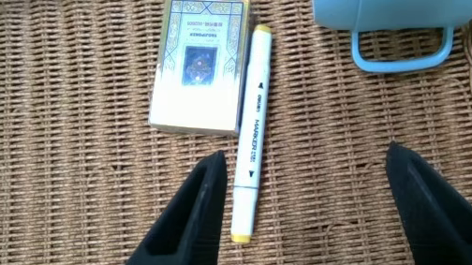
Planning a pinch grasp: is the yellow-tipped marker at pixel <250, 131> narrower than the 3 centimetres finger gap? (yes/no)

Yes.

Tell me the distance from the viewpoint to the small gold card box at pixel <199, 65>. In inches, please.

About 8.2 inches.

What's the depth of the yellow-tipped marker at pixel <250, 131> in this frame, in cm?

About 20.9 centimetres.

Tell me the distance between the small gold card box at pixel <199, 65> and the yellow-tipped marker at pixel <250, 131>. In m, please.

About 0.058 metres.

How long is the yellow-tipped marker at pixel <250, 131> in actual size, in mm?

About 150 millimetres.

